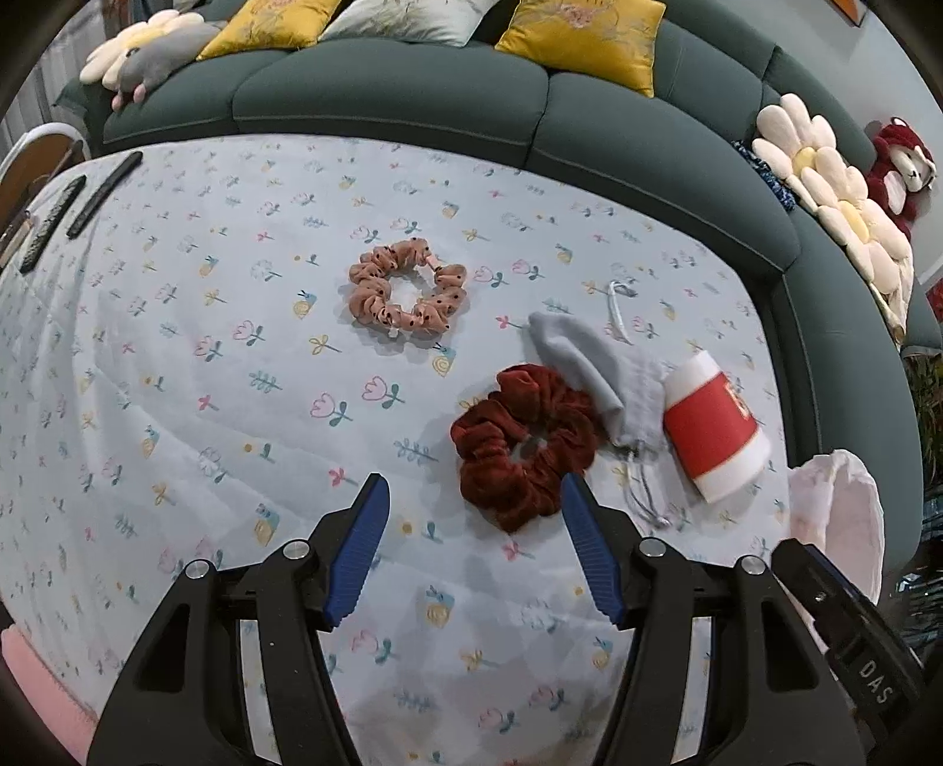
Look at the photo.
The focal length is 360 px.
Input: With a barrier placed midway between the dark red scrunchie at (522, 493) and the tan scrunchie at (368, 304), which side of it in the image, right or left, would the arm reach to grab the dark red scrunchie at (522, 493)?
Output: right
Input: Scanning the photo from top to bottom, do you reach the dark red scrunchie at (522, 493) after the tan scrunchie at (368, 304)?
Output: yes
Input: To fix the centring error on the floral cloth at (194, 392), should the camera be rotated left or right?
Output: left
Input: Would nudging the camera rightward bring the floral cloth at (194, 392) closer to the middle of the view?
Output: no
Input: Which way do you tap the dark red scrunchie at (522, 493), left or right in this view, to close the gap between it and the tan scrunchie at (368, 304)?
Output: left
